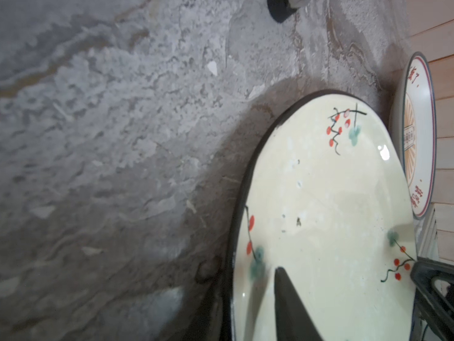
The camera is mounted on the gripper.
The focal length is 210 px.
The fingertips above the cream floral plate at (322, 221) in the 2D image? no
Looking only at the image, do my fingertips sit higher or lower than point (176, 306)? higher
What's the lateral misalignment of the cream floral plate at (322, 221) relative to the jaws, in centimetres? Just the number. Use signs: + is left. -4.6
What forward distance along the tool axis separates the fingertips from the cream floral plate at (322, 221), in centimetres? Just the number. 3.9
